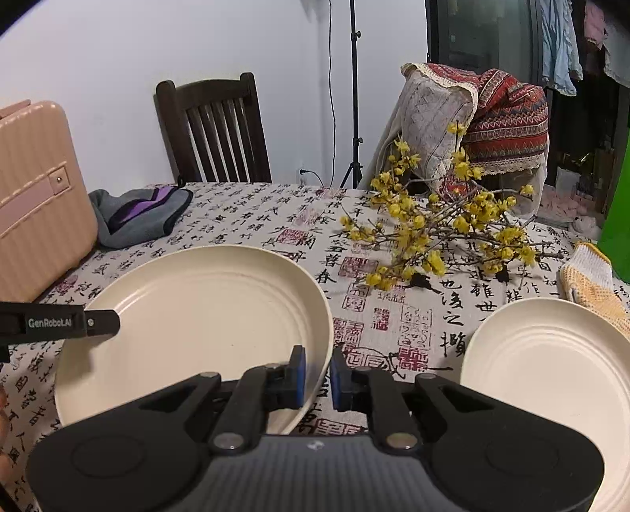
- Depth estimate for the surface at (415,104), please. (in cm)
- 73.9 cm
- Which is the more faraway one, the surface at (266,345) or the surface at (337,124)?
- the surface at (337,124)
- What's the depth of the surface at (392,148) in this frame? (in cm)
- 94.6 cm
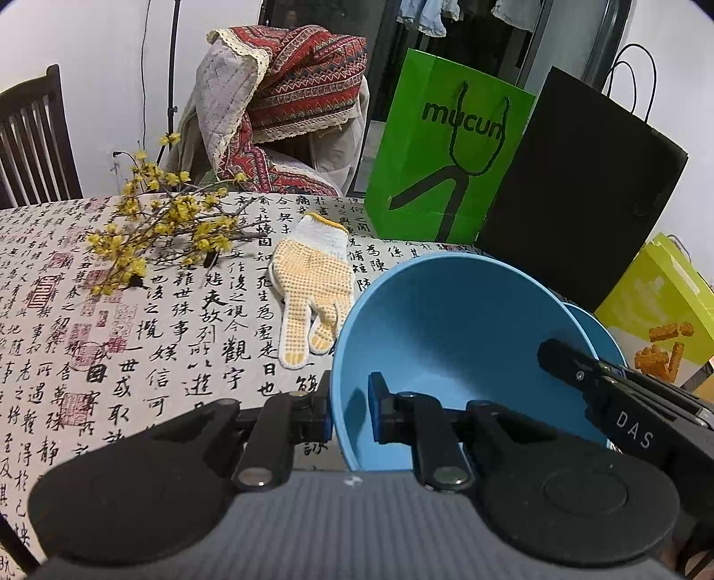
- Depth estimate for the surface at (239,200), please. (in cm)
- 49.9 cm
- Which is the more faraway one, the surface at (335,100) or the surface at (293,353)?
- the surface at (335,100)
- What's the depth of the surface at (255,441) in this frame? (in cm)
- 7.3 cm
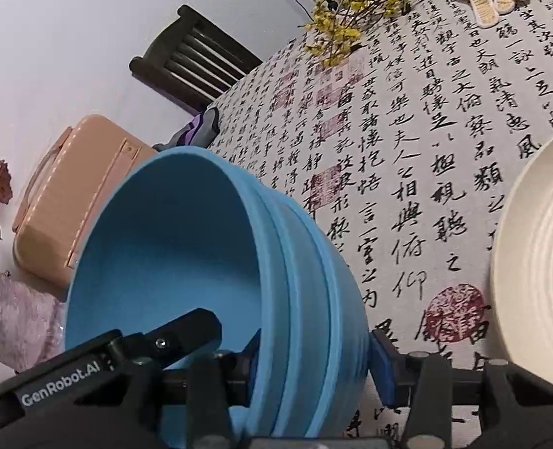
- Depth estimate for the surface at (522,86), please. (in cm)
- 27.1 cm
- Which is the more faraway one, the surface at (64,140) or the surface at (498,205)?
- the surface at (64,140)
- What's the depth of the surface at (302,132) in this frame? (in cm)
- 50.0 cm
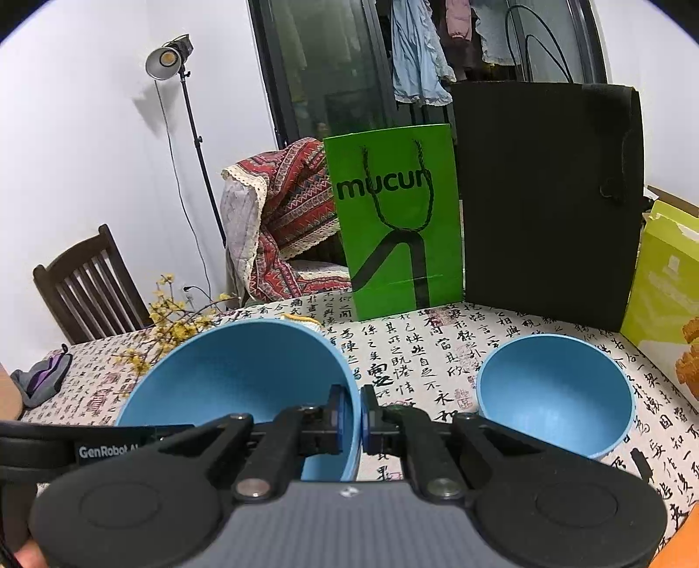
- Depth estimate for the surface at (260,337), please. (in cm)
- 18.8 cm
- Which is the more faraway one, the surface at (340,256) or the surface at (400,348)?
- the surface at (340,256)
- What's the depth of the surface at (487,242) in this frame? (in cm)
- 43.1 cm
